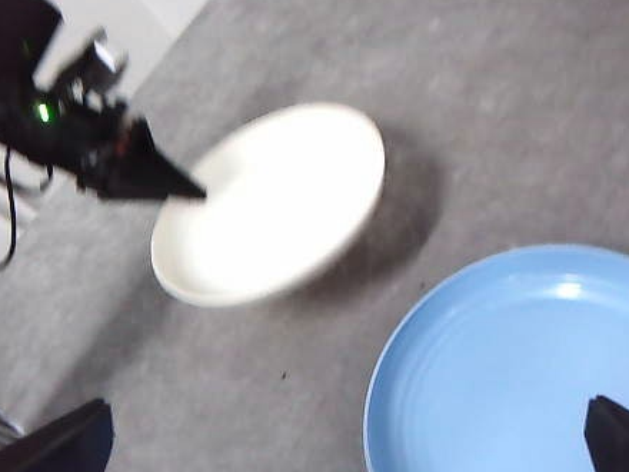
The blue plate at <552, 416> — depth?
~34.5 cm
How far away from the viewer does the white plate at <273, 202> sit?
~53.6 cm
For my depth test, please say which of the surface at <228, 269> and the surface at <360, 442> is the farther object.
the surface at <228, 269>
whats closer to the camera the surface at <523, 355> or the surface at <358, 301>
the surface at <523, 355>
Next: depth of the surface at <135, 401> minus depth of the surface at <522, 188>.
~8.5 cm
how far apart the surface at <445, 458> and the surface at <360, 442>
~6.1 cm
